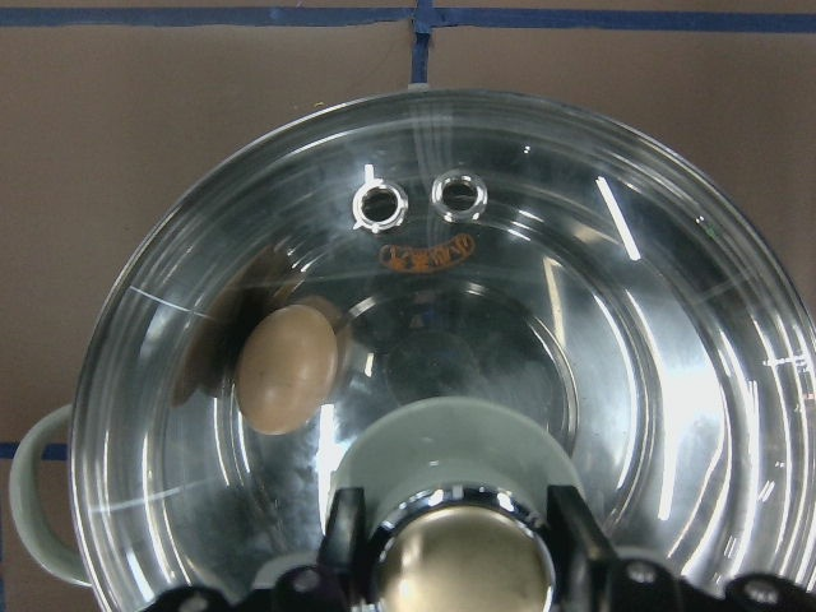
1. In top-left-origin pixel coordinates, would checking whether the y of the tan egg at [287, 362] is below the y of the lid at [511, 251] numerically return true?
no
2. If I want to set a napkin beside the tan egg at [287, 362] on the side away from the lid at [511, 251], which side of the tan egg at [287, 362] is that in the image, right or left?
left
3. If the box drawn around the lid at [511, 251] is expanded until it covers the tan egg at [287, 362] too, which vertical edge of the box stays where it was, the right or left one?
right
